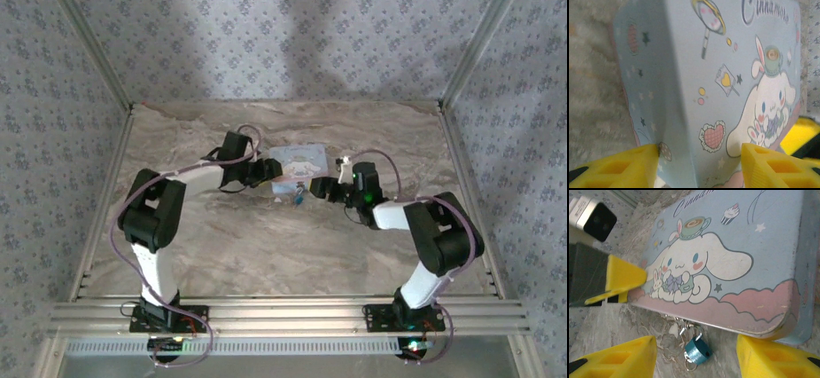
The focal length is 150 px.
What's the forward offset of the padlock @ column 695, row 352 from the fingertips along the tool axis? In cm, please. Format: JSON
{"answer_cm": 3.8}
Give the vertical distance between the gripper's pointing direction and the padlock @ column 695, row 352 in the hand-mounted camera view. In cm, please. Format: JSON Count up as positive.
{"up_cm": -5.4}
